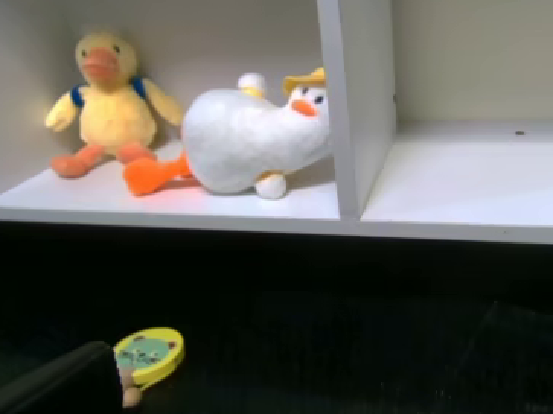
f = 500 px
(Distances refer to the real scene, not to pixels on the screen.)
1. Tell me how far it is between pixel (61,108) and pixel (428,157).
13.0 inches
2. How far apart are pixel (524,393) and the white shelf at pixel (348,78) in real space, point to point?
8.3 inches
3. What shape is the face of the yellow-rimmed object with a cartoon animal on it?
Round
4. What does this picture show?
A yellow plush duck sits beside a white plush bird lying on its side in a white shelf unit, with a yellow-rimmed toy with a cartoon animal face on the dark area below.
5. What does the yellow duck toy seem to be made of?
Soft plush fabric
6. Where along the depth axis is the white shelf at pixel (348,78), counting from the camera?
11.2 inches
